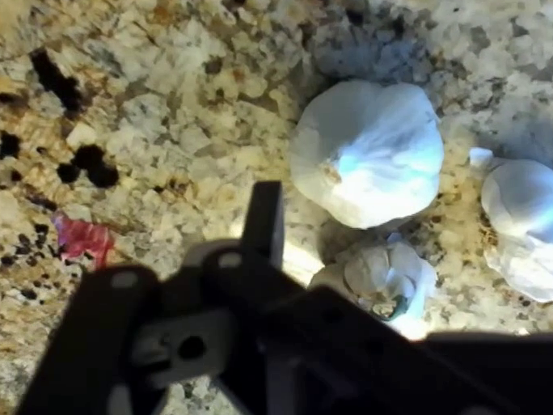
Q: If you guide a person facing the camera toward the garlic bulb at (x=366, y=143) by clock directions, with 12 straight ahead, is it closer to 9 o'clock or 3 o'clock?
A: 9 o'clock
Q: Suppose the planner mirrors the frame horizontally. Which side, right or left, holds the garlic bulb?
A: left
